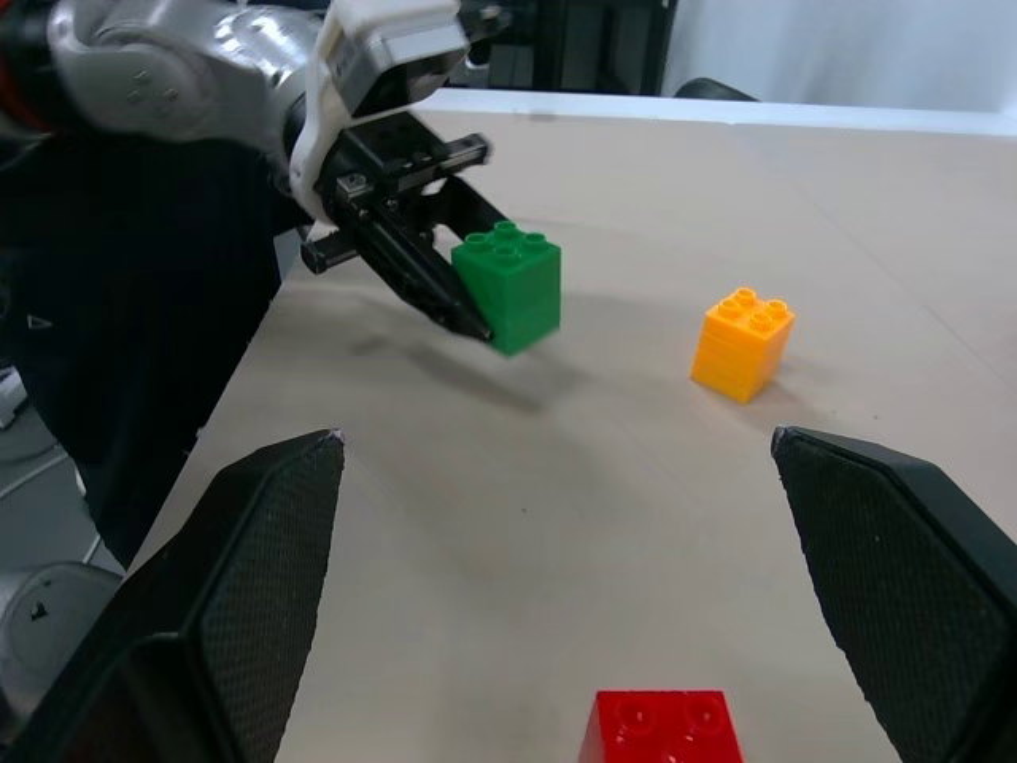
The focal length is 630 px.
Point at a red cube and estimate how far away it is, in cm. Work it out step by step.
Pixel: (638, 727)
Opposite edges: (588, 726), (731, 726)
Span in pixels = 731 - 588 = 143 px
Real span ~ 3.2 cm
Distance = focal length * real span / span in pixels = 630 * 3.2 / 143 = 14.1 cm
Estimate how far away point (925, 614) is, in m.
0.07
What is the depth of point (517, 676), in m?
0.18
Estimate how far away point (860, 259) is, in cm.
42.5
